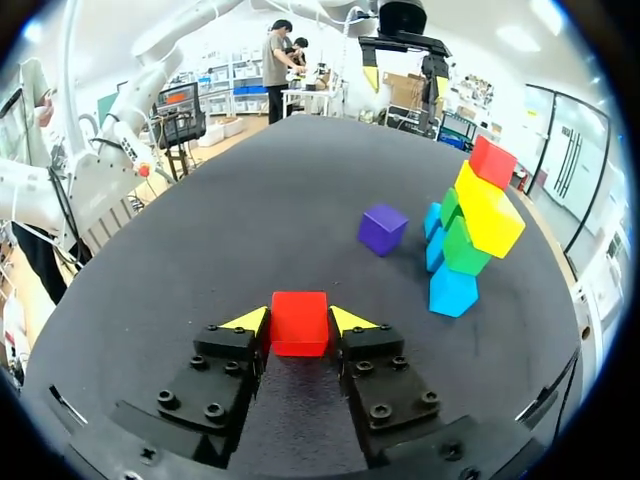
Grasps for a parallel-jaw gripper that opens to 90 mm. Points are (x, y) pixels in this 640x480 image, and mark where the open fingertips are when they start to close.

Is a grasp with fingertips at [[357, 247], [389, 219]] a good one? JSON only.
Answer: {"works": true}

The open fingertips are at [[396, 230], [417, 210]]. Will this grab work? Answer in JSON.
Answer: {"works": false, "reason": "finger_hits_object"}

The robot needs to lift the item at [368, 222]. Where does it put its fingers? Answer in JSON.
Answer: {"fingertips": [[349, 224], [394, 261]]}

